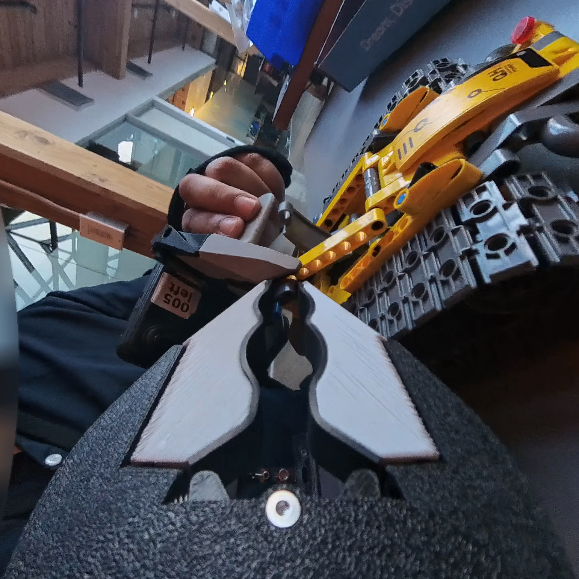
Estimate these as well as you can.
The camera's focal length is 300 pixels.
Input: Distance of the wooden beam at <42, 157> from the lens?
A) 84.7 cm
B) 161.0 cm
Output: A) 84.7 cm
Input: Of the yellow holed beam at <343, 245> and the dark box at <393, 21>, which lies nearer to the camera?
A) the dark box
B) the yellow holed beam
Output: B) the yellow holed beam
Input: how far away is the wooden beam at <42, 157> from the dark box at <393, 21>
A) 94.1 cm
B) 192.5 cm
Output: A) 94.1 cm
Input: The spot at pixel <404, 206> — depth?
A) 5.6 cm
B) 11.2 cm
C) 1.4 cm
D) 2.8 cm
Output: B) 11.2 cm
Input: Let me know the depth of the yellow toy tracked vehicle at <452, 111>.
A) 114.9 cm
B) 11.3 cm
C) 53.0 cm
D) 24.5 cm
Output: B) 11.3 cm
